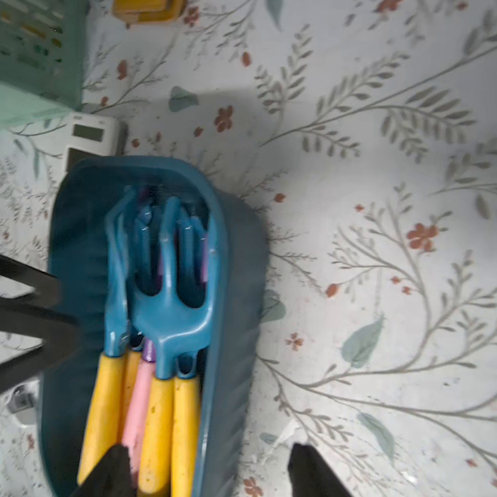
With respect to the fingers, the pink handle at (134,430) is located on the left.
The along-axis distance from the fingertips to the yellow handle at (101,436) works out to 10 cm.
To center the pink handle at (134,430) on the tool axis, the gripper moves 6 cm to the left and 12 cm down.
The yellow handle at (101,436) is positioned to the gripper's left.
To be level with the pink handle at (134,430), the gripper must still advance 11 cm.
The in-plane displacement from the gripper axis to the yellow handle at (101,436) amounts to 8 cm to the left and 11 cm down.
